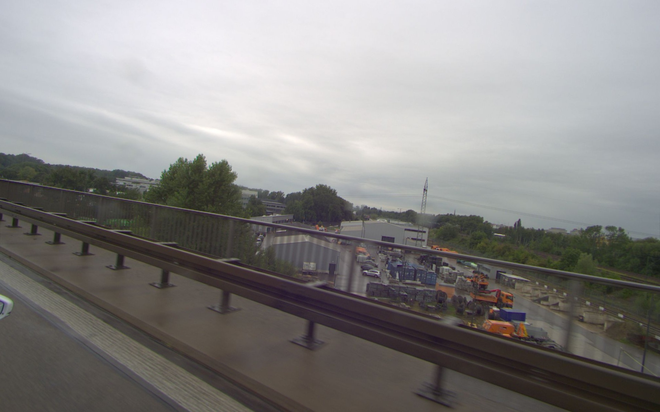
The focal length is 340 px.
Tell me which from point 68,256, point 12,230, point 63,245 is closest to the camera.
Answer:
point 68,256

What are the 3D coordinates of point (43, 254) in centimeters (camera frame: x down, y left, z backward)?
(69, 522, -615)

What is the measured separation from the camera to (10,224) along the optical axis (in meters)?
8.97

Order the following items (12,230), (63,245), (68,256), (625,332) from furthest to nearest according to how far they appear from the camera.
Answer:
(625,332) > (12,230) > (63,245) > (68,256)

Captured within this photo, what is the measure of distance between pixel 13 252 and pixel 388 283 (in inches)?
2442

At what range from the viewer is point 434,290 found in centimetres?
6425

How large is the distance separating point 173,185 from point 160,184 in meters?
3.06

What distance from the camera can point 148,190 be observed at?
36621 millimetres

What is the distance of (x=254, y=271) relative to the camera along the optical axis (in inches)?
1504

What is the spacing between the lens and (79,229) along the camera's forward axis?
18.4 ft

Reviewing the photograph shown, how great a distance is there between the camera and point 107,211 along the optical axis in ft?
25.5

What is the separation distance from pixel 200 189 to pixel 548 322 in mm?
60474

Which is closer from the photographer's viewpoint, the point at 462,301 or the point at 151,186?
the point at 151,186

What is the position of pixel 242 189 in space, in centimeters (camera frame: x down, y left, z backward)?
(-269, 960, -3653)

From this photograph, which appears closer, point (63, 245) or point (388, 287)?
point (63, 245)

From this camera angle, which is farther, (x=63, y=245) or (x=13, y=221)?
(x=13, y=221)

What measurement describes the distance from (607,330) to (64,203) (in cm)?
7550

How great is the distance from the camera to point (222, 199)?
116 ft

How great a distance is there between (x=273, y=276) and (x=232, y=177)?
28.3 metres

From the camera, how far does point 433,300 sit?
63.7 m

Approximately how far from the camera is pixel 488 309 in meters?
58.7

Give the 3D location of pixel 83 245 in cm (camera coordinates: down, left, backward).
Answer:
(54, 458, -627)

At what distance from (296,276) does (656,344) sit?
185 ft
